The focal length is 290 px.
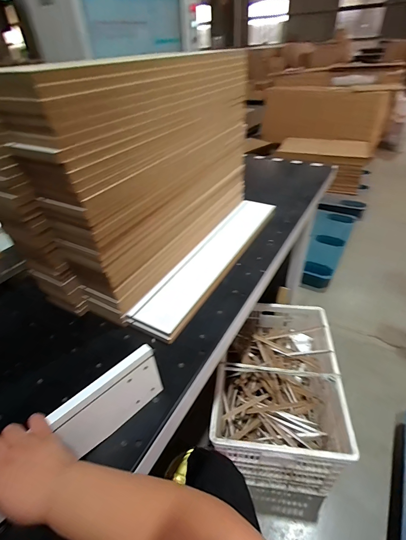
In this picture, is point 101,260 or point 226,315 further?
point 226,315

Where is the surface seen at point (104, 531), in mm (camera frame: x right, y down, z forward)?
(-98, 263, 289)

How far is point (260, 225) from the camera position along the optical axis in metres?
0.944

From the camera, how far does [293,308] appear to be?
1466mm

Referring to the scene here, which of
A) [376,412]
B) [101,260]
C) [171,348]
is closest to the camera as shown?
[101,260]

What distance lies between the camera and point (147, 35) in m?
1.066

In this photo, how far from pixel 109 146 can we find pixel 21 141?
0.165 metres

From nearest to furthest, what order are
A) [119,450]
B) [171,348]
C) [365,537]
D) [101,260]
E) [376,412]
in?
[119,450] → [101,260] → [171,348] → [365,537] → [376,412]

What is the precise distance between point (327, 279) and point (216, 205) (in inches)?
51.35

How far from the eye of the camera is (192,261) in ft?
2.636

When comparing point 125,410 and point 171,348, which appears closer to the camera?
point 125,410

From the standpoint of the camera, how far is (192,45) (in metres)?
1.240

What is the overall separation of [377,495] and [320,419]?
32.3cm

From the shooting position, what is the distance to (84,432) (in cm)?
44.7

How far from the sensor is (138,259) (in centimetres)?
65.6

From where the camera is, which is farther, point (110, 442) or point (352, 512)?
point (352, 512)

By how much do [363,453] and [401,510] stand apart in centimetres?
25.3

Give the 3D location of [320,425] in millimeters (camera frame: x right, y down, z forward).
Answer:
(521, 690, 1276)

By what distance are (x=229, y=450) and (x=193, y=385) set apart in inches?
23.70

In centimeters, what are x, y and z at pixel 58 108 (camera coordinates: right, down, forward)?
(-19.6, -21.9, 39.0)

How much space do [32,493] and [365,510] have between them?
4.500 ft

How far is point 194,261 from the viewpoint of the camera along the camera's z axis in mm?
799

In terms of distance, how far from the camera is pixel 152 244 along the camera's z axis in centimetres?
68.8
